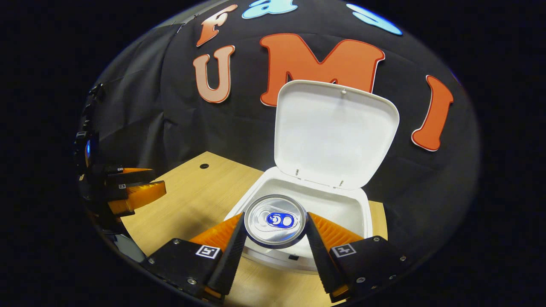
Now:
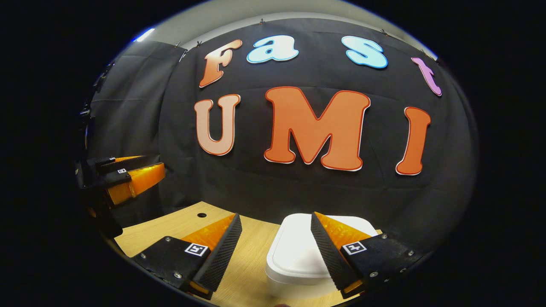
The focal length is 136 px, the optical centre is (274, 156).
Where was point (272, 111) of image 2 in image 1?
[268, 56]
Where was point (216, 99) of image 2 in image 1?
[212, 52]
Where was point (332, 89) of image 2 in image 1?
[336, 37]
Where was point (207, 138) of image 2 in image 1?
[206, 88]
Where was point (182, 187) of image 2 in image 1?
[187, 140]
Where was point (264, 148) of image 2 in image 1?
[261, 92]
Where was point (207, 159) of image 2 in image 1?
[208, 108]
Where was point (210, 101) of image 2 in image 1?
[207, 55]
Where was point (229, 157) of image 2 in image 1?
[227, 104]
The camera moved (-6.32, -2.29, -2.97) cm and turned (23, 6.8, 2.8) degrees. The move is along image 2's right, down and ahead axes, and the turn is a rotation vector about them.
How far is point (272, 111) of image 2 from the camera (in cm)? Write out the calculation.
Match in image 1: (268, 56)
Lens distortion: too large to triangulate
Estimated depth ~ 41.8 cm
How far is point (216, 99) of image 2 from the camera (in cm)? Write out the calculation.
Match in image 1: (212, 52)
Lens distortion: too large to triangulate
Estimated depth ~ 47.7 cm
